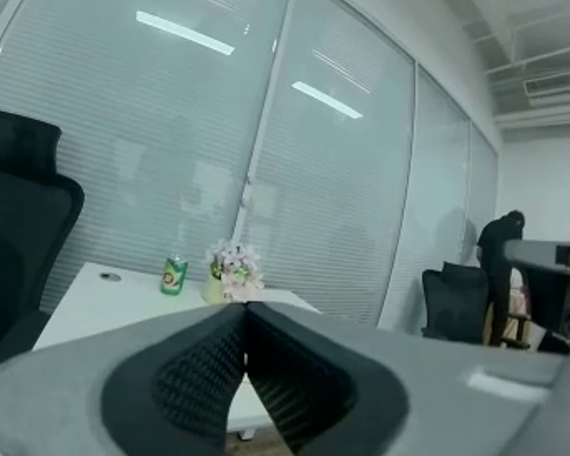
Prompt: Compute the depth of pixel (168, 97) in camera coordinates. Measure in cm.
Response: 76.7 cm.

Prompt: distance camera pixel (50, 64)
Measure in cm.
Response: 51.4 cm.

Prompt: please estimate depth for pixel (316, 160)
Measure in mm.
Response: 1167 mm.

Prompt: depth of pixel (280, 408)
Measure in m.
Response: 0.093 m.

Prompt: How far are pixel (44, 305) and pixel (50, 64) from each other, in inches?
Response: 34.0 in.

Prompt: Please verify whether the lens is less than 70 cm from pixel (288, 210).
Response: No.

